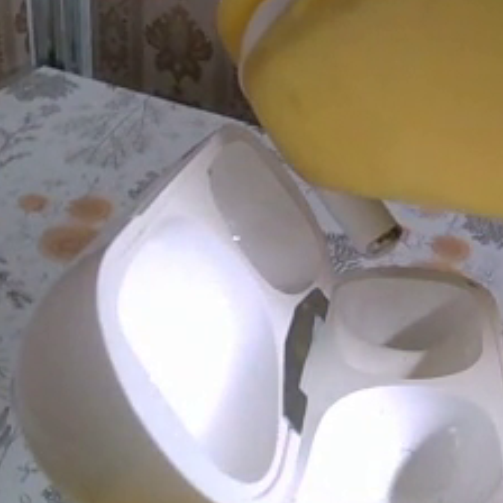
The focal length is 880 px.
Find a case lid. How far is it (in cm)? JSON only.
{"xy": [113, 385], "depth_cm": 5.3}
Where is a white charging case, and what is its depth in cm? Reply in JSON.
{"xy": [194, 398], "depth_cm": 6.2}
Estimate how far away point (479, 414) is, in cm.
7.2
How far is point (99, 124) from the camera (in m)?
0.70
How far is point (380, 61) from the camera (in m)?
0.07
